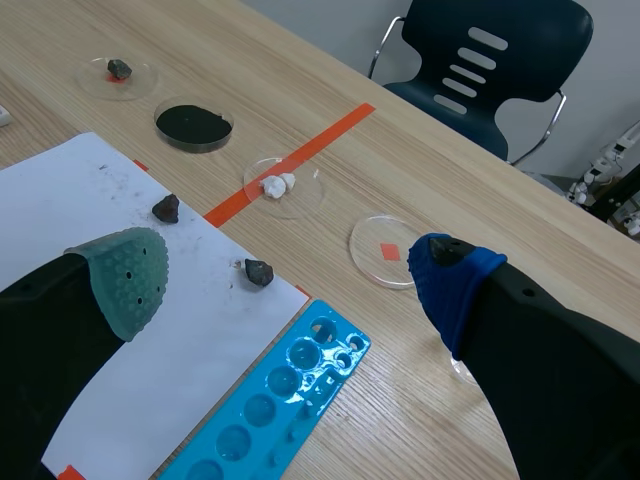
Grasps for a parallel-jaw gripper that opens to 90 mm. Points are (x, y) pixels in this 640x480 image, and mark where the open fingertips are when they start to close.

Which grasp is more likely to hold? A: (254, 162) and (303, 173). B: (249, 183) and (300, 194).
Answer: B

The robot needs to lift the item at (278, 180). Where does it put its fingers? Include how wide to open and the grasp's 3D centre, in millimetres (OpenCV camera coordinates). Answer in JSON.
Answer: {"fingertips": [[267, 173], [292, 200]], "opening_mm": 46, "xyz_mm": [-51, -57, 435]}

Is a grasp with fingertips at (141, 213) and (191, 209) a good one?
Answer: Yes

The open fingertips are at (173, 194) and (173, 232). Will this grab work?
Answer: Yes

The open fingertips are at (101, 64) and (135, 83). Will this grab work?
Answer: Yes

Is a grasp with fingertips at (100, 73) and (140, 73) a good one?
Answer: Yes

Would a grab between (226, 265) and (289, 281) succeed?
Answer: Yes

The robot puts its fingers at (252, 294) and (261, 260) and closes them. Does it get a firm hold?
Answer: Yes

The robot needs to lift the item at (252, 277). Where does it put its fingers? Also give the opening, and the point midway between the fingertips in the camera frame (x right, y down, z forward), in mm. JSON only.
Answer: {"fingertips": [[251, 296], [262, 259]], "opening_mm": 41, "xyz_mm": [-63, 36, 360]}

